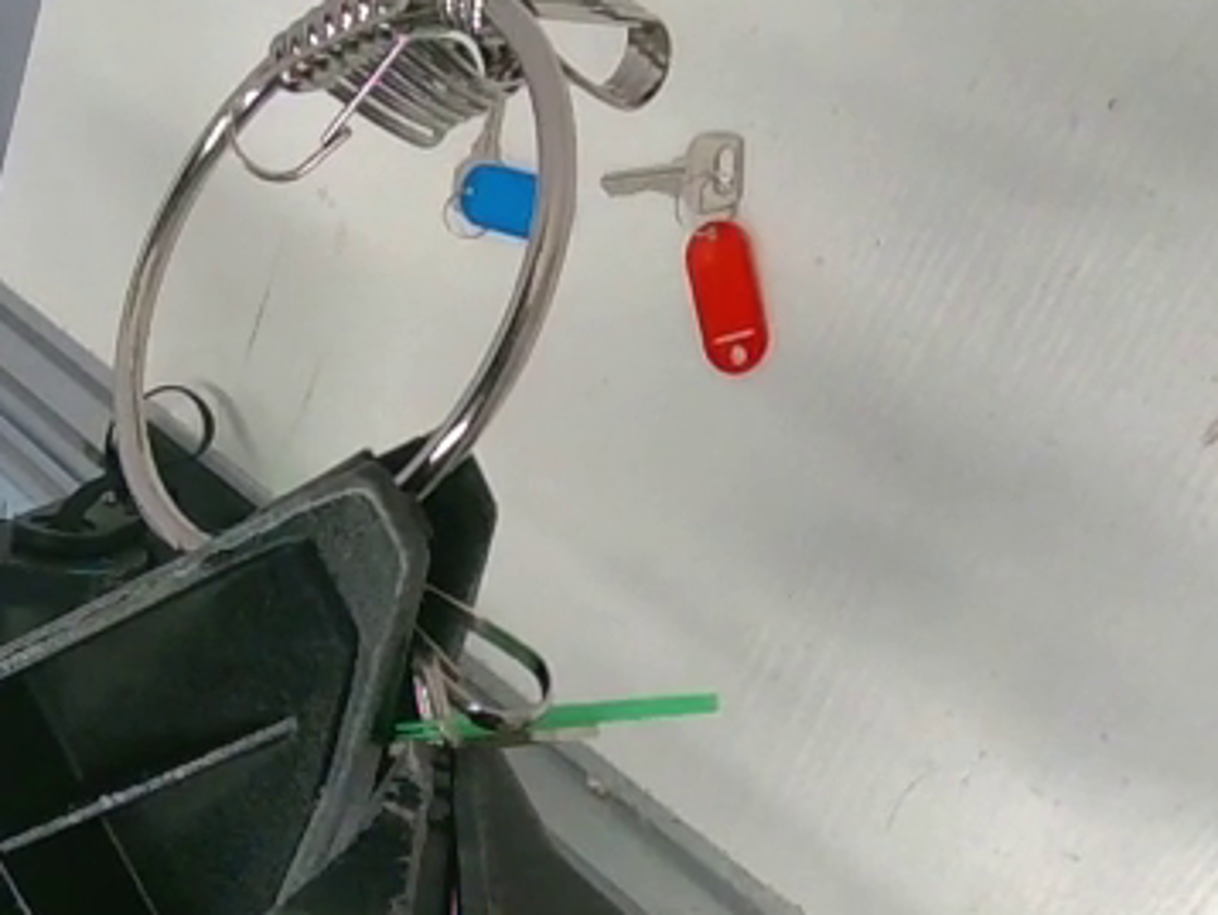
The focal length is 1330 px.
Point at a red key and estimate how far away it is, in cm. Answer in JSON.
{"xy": [718, 254], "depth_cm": 42.1}
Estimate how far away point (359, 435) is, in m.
0.536
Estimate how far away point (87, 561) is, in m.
0.462
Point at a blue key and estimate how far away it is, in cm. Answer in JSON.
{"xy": [499, 196], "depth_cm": 47.3}
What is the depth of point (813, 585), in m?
0.420
